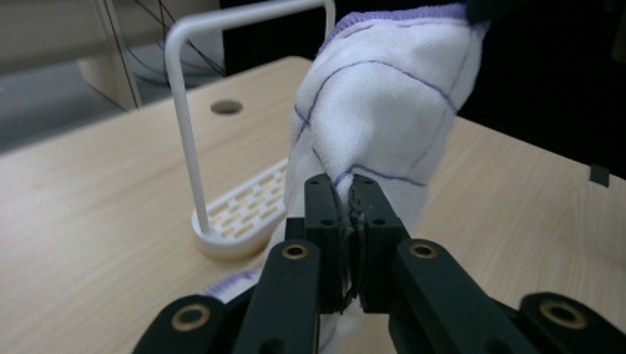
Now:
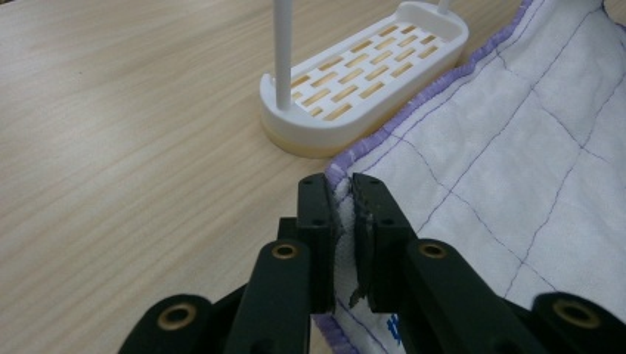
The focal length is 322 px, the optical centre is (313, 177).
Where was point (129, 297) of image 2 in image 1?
out of view
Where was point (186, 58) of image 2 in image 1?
[147, 191]
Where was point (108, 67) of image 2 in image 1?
[90, 200]
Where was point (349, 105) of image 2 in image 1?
[251, 225]
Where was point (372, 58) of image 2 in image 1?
[273, 189]
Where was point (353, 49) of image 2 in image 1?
[260, 183]
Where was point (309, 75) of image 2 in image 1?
[228, 204]
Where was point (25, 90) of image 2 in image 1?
[29, 221]
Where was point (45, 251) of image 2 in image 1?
[38, 337]
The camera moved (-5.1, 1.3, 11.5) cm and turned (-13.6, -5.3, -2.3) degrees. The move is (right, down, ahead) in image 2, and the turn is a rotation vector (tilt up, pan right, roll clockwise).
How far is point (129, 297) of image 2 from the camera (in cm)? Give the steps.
Match in image 1: out of view, so can't triangulate
Depth by eye ~ 13.5 cm
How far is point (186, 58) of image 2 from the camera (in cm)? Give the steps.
Match in image 1: (147, 191)
Lens distortion: small
With the camera's turn undone = (147, 191) rotated by (13.6, 5.3, 2.3) degrees = (181, 109)
Disparity in y = 109 - 58 = 51 px
Pixels from centre = 109 - 177 = -68 px
Depth = (focal length * move down - pixels from centre * move ahead) / disparity = (322 * 1.3 - (-68) * 11.5) / 51 = (418.6 - (-782)) / 51 = 1200.6 / 51 = 23.5 cm
